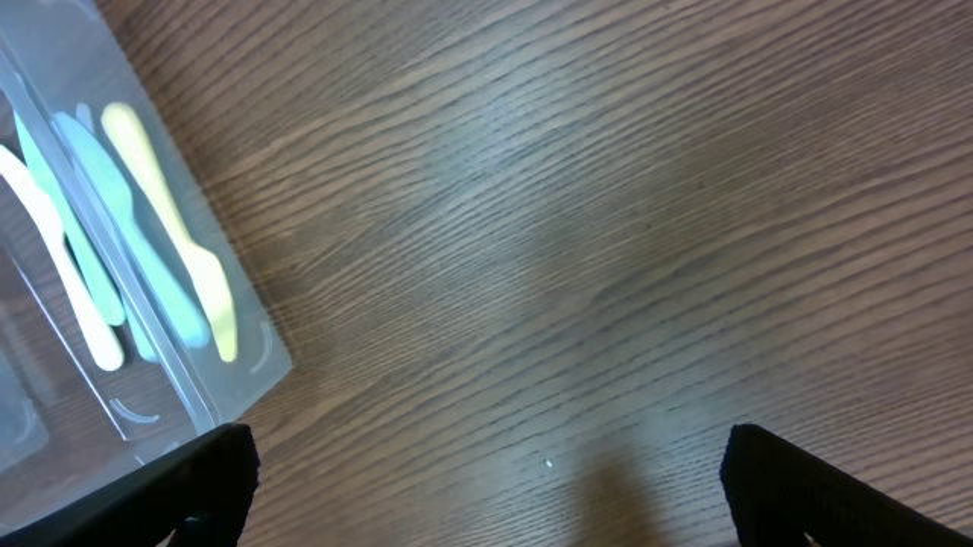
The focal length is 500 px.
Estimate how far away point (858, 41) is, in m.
0.243
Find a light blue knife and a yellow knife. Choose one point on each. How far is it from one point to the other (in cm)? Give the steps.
Light blue knife: pixel (187, 321), depth ≈ 32.5 cm
Yellow knife: pixel (119, 119), depth ≈ 30.2 cm
Gap across the image ≈ 13.1 cm
Depth gap = 32.5 - 30.2 = 2.3 cm
Total distance = √(gap across the image² + depth gap²) = √(13.1² + 2.3²) = 13.3 cm
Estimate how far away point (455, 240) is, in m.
0.296
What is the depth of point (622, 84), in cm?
26.4
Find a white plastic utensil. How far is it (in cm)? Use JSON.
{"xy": [96, 331], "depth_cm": 34.2}
